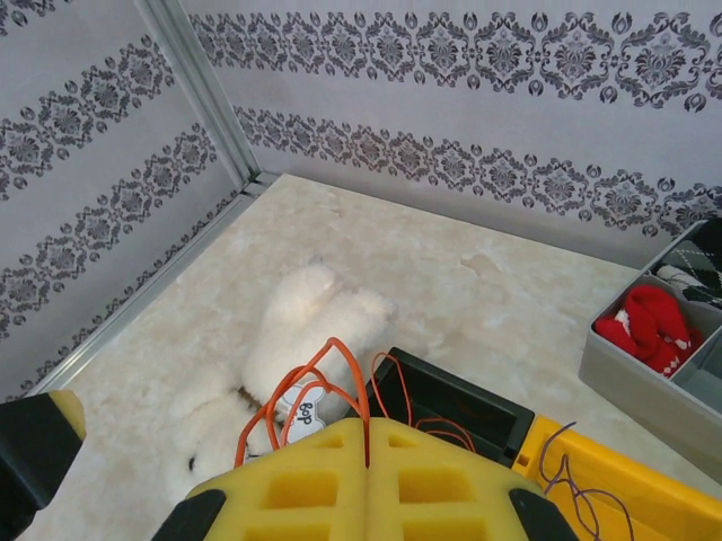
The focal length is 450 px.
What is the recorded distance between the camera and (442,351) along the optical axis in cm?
44.3

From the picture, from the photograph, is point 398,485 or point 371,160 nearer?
point 398,485

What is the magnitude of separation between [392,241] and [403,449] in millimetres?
488

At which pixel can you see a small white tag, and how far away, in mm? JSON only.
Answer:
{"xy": [302, 414], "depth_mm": 338}

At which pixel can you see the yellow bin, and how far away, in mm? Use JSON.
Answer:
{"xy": [632, 485], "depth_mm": 279}

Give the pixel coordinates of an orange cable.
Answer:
(325, 356)

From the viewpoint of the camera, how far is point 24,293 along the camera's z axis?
0.56 metres

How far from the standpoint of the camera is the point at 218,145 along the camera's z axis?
72.3cm

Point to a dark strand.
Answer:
(564, 479)

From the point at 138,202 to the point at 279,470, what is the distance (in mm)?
673

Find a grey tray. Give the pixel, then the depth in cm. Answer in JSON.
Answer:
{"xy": [632, 378], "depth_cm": 32.5}

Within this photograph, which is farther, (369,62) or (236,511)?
(369,62)

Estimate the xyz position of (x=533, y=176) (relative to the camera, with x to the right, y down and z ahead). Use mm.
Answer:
(178, -103, 459)

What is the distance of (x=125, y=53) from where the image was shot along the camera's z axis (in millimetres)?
569

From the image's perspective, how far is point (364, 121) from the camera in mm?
543

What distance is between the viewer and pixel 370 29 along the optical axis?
44.4 cm

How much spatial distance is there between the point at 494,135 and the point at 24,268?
0.59m

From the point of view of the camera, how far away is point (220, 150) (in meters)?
0.73

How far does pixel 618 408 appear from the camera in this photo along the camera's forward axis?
0.37m

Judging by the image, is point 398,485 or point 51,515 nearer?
point 398,485

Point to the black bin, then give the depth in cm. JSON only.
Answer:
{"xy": [465, 397], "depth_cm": 33.4}

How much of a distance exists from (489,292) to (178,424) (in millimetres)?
323

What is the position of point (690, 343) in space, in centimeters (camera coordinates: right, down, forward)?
(24.9, 5.1, 33.1)
